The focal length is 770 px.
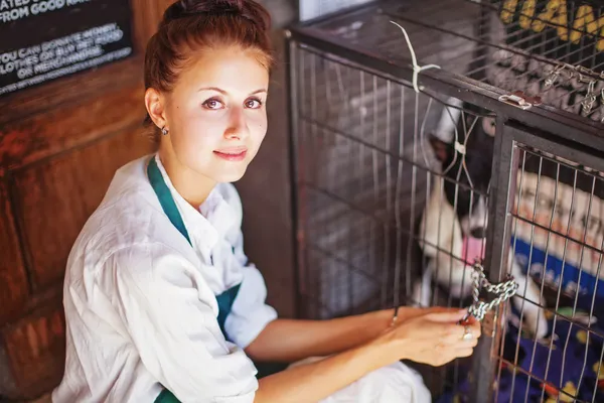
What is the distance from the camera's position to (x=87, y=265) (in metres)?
1.30

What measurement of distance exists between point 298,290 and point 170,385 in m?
0.82

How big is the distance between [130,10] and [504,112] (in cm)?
78

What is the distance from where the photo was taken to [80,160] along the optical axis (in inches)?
63.4

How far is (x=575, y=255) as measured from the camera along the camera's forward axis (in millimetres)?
1755

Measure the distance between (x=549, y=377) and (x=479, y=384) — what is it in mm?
267

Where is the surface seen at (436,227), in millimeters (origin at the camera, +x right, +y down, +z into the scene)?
(328, 63, 1876)

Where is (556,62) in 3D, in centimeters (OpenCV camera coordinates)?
(48, -26, 146)

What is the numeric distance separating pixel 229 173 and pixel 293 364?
50 cm

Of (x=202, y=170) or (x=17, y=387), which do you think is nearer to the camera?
(x=202, y=170)

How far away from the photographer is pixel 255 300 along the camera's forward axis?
5.56 feet

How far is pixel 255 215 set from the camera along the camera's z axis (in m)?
2.04

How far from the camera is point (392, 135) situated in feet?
6.88

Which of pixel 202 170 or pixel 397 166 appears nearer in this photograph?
pixel 202 170

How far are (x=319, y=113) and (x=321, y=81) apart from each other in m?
0.09

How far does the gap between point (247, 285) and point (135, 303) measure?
439mm

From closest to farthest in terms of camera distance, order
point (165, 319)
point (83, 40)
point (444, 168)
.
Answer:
1. point (165, 319)
2. point (83, 40)
3. point (444, 168)

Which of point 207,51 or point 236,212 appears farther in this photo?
point 236,212

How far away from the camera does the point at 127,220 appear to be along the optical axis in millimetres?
1319

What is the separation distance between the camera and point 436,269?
6.29 ft

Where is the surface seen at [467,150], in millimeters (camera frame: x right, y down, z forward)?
(408, -125, 1896)

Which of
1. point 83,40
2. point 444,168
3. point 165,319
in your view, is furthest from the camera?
point 444,168

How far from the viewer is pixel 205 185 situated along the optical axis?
1462 mm
